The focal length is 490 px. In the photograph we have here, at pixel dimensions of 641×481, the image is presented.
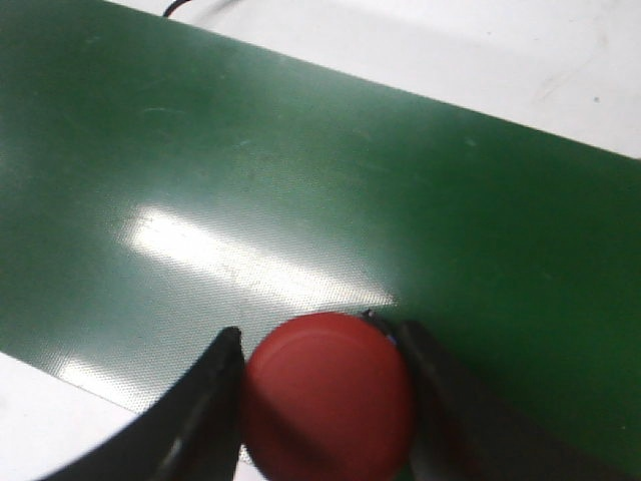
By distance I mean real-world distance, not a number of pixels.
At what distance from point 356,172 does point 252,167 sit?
4.1 cm

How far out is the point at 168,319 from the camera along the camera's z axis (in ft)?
0.614

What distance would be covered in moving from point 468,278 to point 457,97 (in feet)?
0.417

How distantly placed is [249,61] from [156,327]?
0.112 m

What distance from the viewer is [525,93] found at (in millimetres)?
264

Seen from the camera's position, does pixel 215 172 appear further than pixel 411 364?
Yes

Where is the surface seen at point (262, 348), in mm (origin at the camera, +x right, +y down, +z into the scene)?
(-11, 24, 100)

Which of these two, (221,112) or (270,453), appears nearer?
(270,453)

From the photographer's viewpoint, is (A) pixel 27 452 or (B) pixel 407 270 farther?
(A) pixel 27 452

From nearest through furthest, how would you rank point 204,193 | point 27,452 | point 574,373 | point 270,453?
point 270,453 → point 574,373 → point 204,193 → point 27,452

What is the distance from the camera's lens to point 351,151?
0.630 ft

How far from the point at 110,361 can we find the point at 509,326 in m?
0.146

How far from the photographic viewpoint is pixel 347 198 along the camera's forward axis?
18.9cm

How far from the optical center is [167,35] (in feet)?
0.696

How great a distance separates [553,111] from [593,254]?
113 mm

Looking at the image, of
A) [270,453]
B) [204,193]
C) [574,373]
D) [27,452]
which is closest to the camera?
[270,453]

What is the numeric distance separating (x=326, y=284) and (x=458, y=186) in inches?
2.41

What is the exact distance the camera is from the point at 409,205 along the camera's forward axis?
0.185 meters

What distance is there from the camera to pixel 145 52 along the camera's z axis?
0.212 meters

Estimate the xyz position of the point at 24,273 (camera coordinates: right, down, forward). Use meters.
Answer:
(-0.117, 0.018, 0.199)

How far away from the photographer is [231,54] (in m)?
0.206

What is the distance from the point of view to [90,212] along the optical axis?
20.0cm

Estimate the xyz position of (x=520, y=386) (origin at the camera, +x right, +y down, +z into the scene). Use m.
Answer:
(0.069, 0.054, 0.170)
